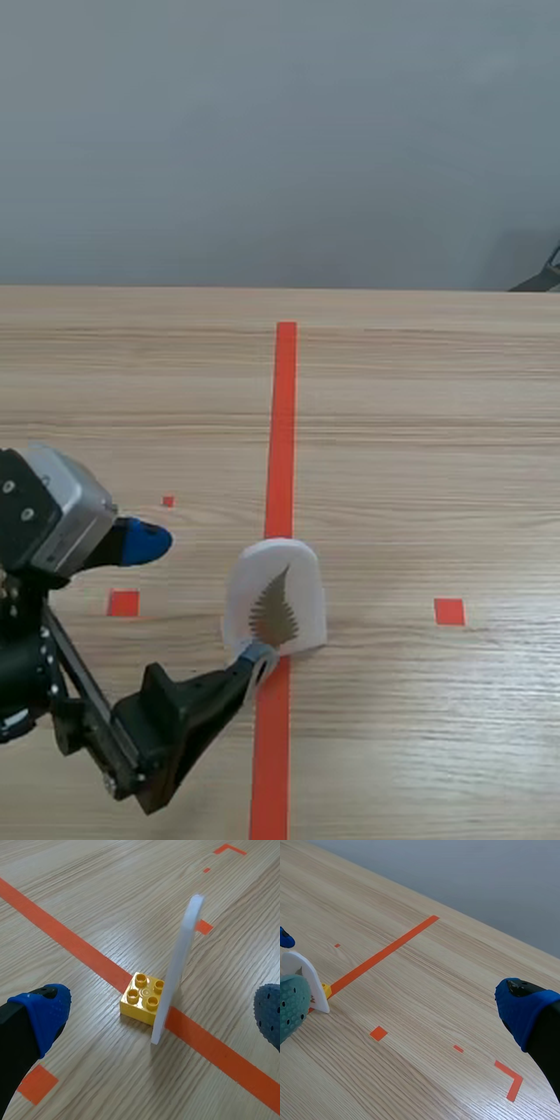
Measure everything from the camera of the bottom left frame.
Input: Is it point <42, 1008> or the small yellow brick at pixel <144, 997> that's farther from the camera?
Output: The small yellow brick at pixel <144, 997>.
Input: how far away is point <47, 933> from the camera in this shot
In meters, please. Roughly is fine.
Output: About 0.23 meters.
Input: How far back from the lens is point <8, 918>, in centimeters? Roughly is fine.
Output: About 24 centimeters.
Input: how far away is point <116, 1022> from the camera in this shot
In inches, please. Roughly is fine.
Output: About 7 inches.
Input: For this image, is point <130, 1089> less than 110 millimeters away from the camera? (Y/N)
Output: N.
